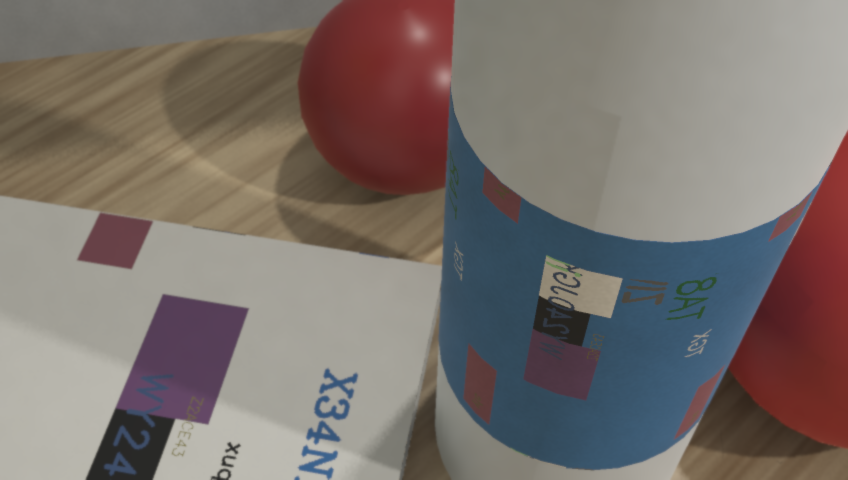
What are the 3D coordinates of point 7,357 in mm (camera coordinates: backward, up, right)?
(-247, -29, -103)

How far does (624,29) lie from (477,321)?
7.4cm

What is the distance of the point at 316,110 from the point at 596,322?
127 millimetres

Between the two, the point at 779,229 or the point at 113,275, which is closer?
the point at 779,229

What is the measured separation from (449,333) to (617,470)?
0.04 meters

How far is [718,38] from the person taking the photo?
11.4 centimetres

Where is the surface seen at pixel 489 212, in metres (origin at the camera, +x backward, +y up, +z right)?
(-0.152, 0.004, 0.010)

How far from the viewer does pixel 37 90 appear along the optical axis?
0.32 metres

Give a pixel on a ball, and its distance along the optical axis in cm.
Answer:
(381, 92), 24.9 cm

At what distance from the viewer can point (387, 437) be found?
0.771 ft

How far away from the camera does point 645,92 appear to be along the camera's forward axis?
0.12 metres

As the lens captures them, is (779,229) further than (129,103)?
No

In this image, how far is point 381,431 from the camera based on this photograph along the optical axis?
23.6 centimetres

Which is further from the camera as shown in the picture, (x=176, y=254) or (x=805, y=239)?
(x=176, y=254)

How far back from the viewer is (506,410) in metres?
0.19

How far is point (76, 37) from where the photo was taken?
0.32 m

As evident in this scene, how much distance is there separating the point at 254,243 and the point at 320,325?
32 millimetres

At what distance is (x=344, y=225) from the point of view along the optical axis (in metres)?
0.28
